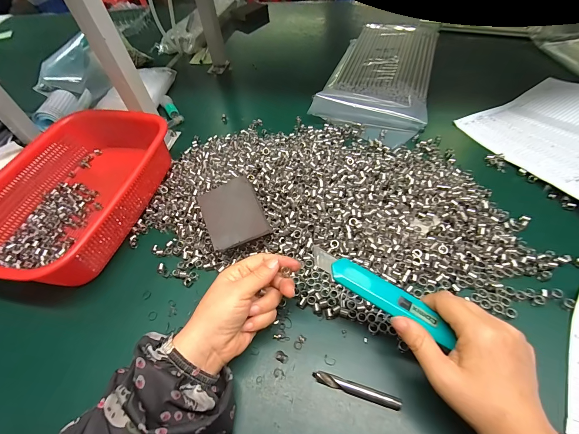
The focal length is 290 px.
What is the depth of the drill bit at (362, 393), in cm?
26.9
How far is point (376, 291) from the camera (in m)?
0.245
